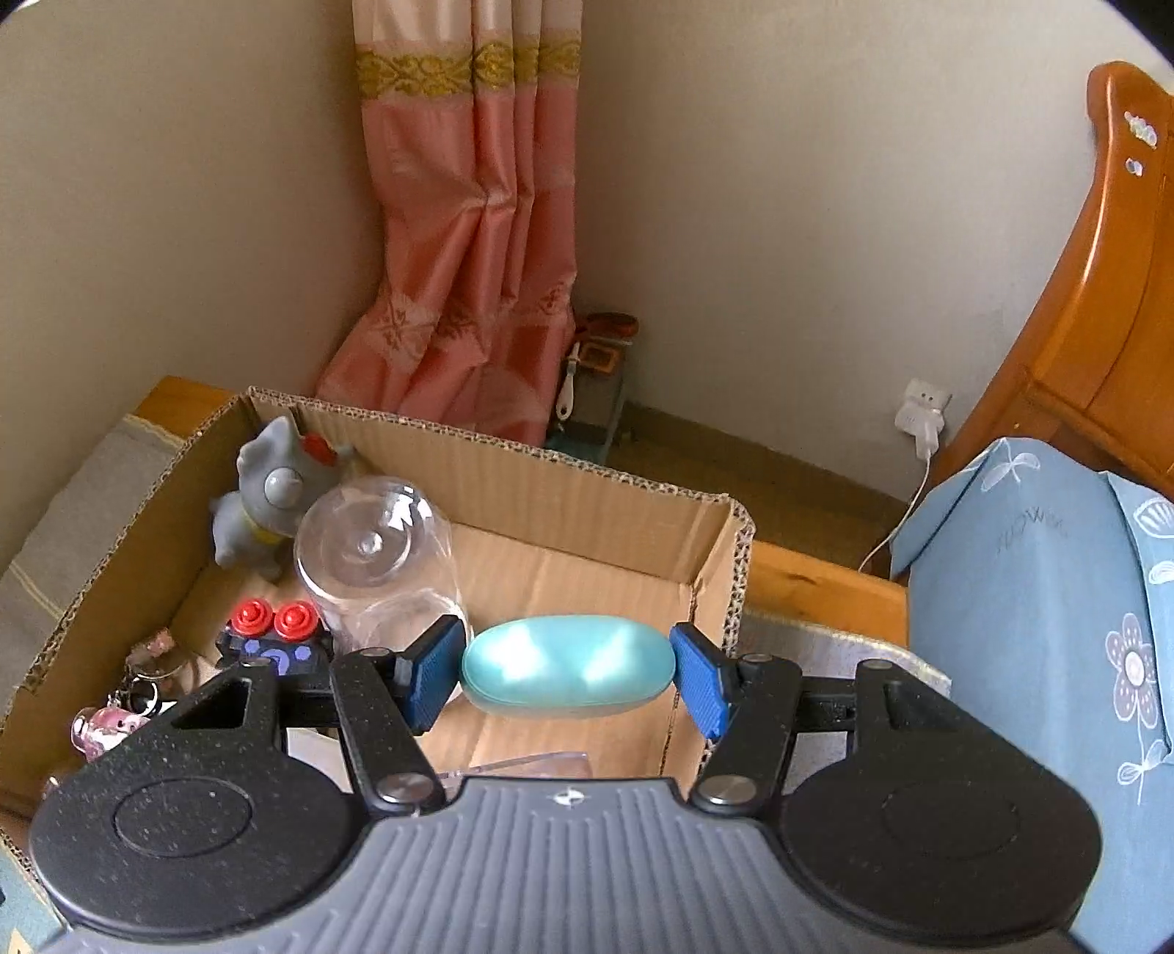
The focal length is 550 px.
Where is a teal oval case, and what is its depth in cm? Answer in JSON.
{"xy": [569, 665], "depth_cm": 11.7}
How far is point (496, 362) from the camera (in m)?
0.698
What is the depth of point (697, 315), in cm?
87.3
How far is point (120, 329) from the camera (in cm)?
32.9
